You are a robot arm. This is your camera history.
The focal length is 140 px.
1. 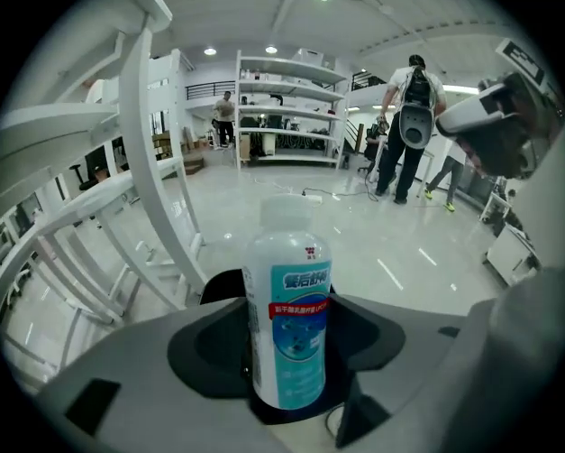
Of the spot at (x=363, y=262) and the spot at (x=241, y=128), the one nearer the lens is the spot at (x=363, y=262).
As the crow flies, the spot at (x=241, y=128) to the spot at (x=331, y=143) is 6.4 ft.
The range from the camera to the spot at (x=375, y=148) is 7.2 ft.
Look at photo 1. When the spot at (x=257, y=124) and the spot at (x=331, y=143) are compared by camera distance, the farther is the spot at (x=257, y=124).
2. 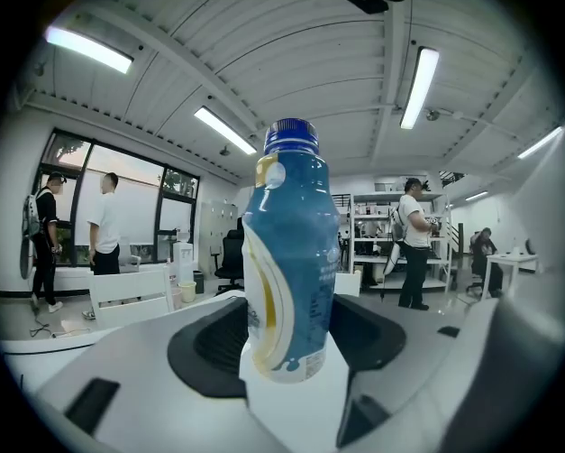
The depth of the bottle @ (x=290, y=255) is 0.2 ft.
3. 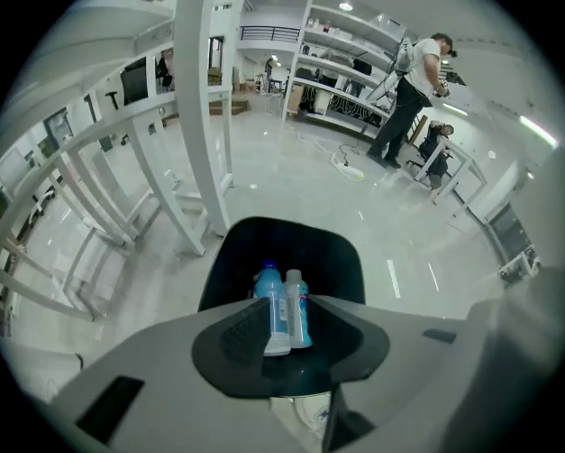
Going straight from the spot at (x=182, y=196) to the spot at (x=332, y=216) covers 2.2 ft.
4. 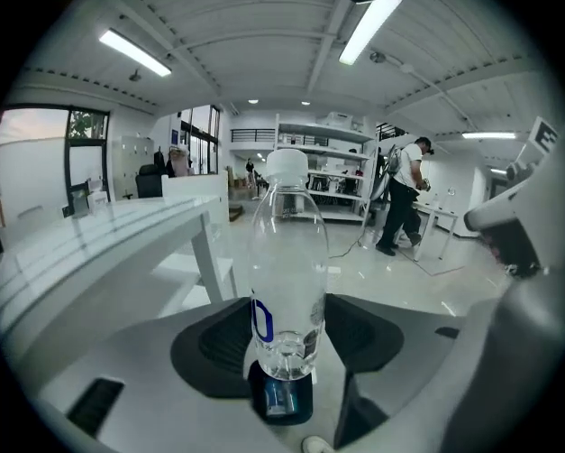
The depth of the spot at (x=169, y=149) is 9.9 ft.
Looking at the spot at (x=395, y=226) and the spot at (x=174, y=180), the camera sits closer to the spot at (x=174, y=180).
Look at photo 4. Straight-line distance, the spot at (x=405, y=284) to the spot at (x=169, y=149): 18.7 ft.
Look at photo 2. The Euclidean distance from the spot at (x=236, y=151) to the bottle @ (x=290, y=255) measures 11.1 ft.
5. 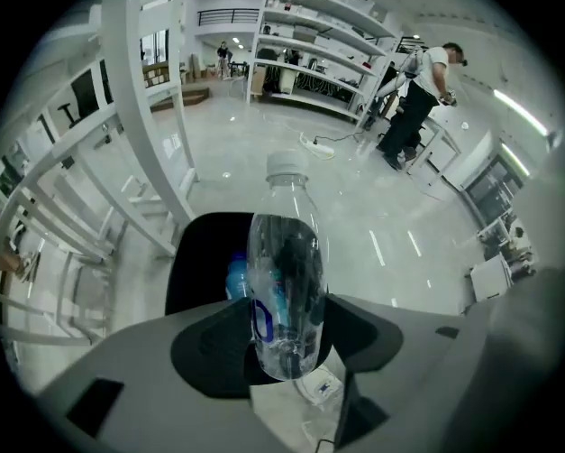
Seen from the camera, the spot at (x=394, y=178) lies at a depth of 3.5 ft.
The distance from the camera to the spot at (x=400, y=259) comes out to 1.8 ft.
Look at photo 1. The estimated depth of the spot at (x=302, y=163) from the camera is 9.0 ft.
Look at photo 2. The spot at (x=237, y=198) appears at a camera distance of 14.3 ft.
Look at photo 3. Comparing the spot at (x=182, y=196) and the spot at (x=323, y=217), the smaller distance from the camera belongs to the spot at (x=182, y=196).
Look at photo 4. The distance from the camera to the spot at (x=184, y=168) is 11.3 ft.
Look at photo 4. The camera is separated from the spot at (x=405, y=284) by 3.3 ft.
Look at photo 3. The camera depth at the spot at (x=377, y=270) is 1.6 ft.
